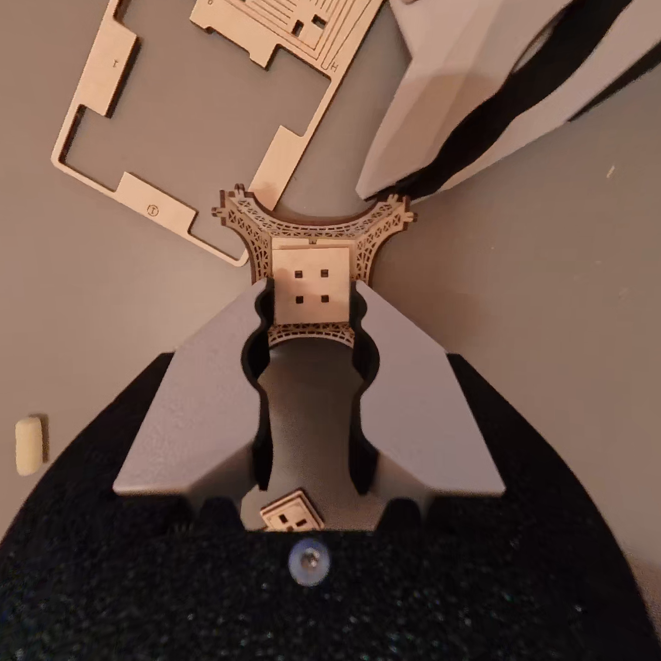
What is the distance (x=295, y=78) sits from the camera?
143 mm

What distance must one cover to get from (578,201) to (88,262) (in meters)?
0.22

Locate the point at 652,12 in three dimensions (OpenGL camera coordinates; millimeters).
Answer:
(88, 88, -100)

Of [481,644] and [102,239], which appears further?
[102,239]

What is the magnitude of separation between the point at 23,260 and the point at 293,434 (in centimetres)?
14.8

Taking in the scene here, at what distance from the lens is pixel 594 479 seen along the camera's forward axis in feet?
0.65

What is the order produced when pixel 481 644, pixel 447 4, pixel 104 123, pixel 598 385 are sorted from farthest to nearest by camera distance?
pixel 598 385
pixel 104 123
pixel 447 4
pixel 481 644

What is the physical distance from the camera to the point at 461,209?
0.16 meters

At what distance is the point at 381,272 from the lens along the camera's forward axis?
0.538 ft

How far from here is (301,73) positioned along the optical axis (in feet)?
0.47

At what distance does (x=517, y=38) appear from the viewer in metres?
0.09

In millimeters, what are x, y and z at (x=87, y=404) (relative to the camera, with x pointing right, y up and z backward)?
(-119, -36, -166)

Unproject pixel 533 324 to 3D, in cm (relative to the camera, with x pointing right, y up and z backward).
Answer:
(9.7, 0.4, -17.5)

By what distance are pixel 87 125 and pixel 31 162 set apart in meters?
0.03

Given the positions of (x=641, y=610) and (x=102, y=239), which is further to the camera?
(x=102, y=239)

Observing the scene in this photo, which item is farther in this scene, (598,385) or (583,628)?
(598,385)

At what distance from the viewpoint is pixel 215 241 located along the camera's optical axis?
0.15m

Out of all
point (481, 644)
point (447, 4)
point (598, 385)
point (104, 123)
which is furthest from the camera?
point (598, 385)

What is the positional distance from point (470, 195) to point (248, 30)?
115mm

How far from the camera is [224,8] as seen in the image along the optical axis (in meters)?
0.13

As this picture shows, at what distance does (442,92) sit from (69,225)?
0.16 metres

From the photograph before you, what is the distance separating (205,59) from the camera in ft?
0.46

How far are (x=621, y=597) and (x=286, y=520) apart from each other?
0.517ft
